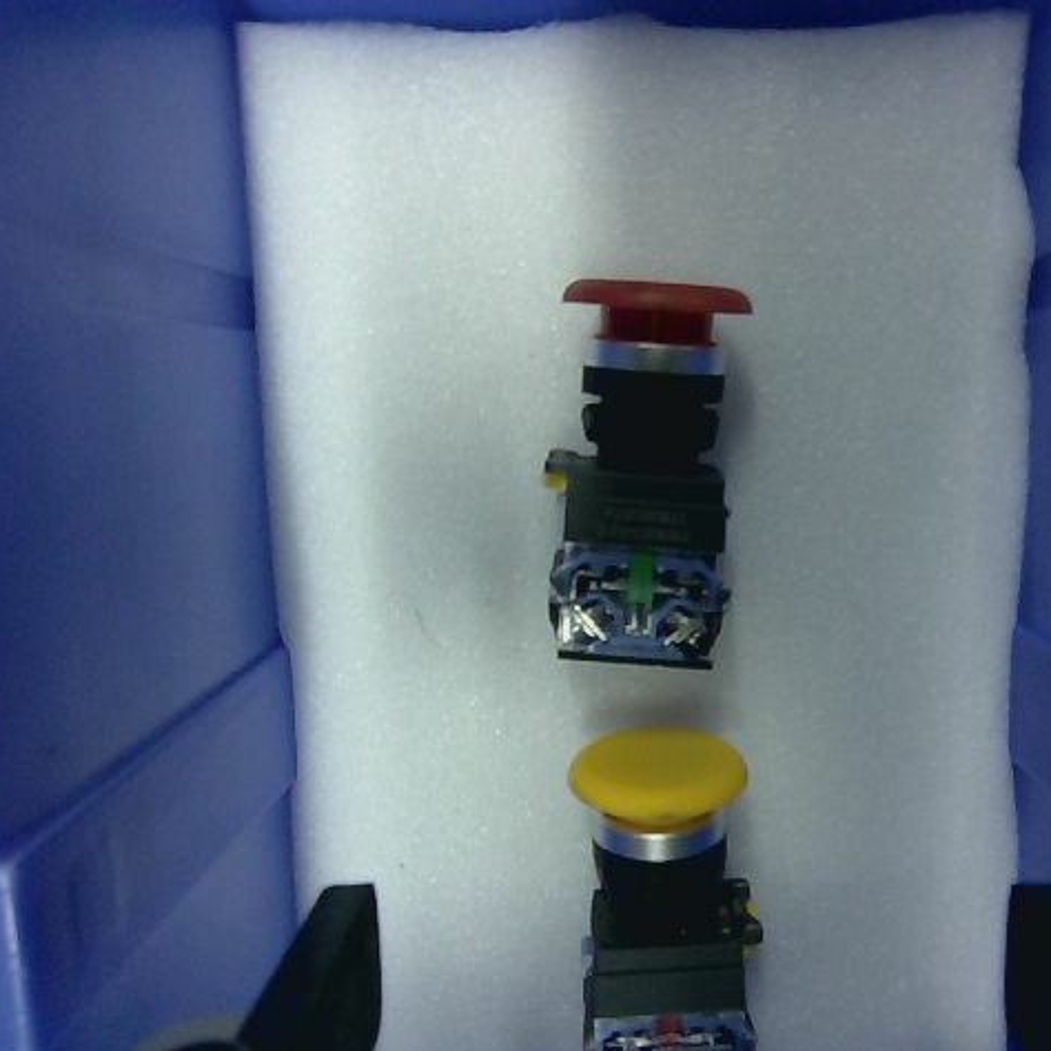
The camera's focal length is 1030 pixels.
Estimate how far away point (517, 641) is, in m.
0.239
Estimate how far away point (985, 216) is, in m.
0.224
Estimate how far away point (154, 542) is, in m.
0.182
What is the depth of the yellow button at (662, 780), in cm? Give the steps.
True size ≈ 3.7 cm
Edges: (570, 780), (746, 780)
Size in the image = 746 − 570 = 176 px
Distance = focal length × true size / size in the image = 1030 × 3.7 / 176 = 21.7 cm
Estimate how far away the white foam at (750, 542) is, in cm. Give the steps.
True size ≈ 16.9 cm
Edges: (278, 551), (1018, 538)
Size in the image = √((1018 − 278)² + (551 − 538)²) = 740 px
Distance = focal length × true size / size in the image = 1030 × 16.9 / 740 = 23.5 cm
